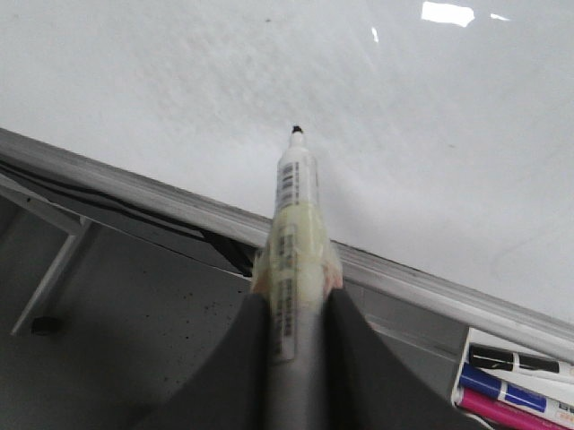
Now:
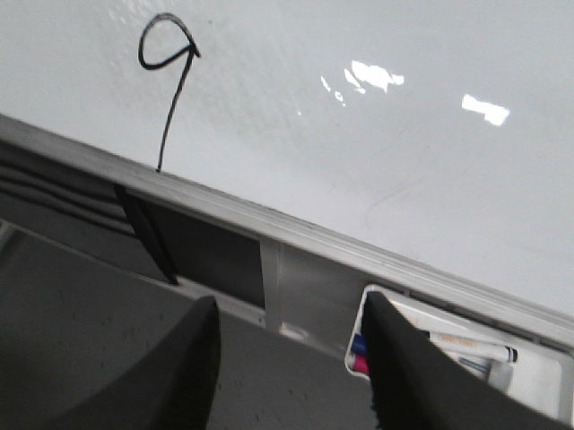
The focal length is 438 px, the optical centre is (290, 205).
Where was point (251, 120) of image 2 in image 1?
[330, 144]
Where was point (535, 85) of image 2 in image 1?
out of view
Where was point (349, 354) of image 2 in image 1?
[457, 390]
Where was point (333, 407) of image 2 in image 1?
hidden
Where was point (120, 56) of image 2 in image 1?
[162, 72]
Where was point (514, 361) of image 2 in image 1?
out of view
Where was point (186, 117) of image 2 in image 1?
[248, 142]
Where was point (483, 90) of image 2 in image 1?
out of view
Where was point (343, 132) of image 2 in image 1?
[461, 156]
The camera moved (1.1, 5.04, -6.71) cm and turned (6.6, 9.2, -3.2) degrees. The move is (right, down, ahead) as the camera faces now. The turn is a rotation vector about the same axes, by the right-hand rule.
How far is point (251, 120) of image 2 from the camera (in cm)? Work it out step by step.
In image 1: (330, 144)
Lens distortion: small
Without the rotation = (330, 144) rotated by (-6.6, -9.2, 3.2) degrees = (261, 195)
Shift in y = 195 − 120 = 75 px
Pixels from centre = 195 − 205 = -10 px
Depth = (focal length × move down − pixels from centre × move ahead) ÷ shift = (438 × 5.04 − (-10) × (-6.71)) ÷ 75 = (2207.52 − 67.1) ÷ 75 = 2140.42 ÷ 75 = 28.5 cm
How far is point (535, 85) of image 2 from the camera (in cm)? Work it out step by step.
In image 1: out of view, so can't triangulate
Depth by eye ≈ 23.5 cm
